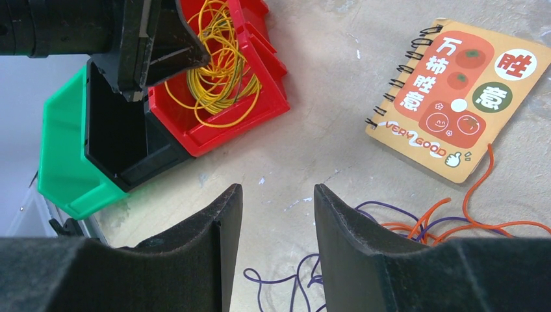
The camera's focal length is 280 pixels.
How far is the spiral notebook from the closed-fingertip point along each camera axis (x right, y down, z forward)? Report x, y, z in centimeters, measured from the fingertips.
(13.6, -7.7, 4.8)
